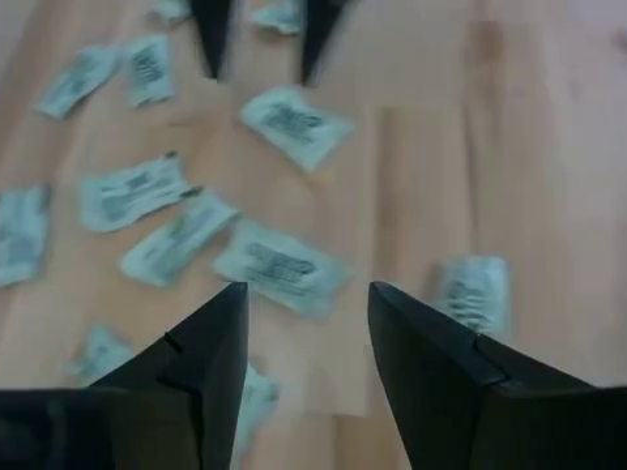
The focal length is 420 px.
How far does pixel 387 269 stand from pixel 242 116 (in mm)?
117

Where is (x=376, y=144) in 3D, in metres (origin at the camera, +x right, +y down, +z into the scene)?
(0.032, -0.047, 0.225)

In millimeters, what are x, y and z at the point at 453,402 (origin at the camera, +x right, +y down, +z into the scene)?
(23, 27, 72)

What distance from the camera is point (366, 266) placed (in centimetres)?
19.7

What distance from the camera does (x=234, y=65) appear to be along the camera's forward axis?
0.840ft

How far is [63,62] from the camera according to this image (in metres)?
0.27

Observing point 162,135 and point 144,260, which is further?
point 162,135

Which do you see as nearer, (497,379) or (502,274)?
(497,379)

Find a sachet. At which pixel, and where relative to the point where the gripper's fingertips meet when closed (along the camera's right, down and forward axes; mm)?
[281,268], offset (-16, -3, 83)

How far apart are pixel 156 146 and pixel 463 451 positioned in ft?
0.71

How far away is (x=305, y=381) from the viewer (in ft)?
0.58

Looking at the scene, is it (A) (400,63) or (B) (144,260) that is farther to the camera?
(A) (400,63)

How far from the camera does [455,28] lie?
25.4 cm

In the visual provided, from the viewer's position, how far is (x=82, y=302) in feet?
0.65

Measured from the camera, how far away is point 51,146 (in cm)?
24.0

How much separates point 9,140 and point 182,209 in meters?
0.13

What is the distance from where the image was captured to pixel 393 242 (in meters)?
0.20

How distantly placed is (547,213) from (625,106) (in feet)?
0.25
